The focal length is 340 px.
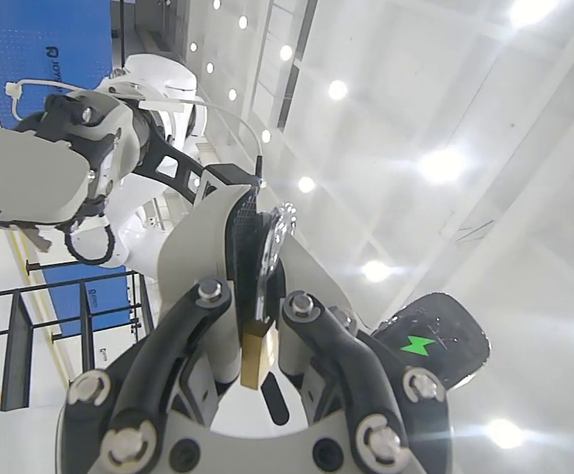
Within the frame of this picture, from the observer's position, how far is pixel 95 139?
0.200m

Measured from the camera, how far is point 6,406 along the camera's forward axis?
145.8cm

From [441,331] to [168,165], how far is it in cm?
55.9

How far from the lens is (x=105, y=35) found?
7.880 feet

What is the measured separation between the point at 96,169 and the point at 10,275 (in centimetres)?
378.5

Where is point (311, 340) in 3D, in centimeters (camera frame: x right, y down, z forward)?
(0.6, 2.5, 8.5)

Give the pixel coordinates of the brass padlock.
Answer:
[258, 353]

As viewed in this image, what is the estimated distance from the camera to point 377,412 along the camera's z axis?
71 millimetres

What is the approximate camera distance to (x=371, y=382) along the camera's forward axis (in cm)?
7.5

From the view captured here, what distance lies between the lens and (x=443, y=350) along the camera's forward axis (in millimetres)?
615

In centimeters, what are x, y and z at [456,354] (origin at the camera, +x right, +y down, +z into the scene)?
(29.5, 20.4, 60.9)

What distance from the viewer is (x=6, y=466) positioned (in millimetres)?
360

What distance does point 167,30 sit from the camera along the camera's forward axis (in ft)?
27.833
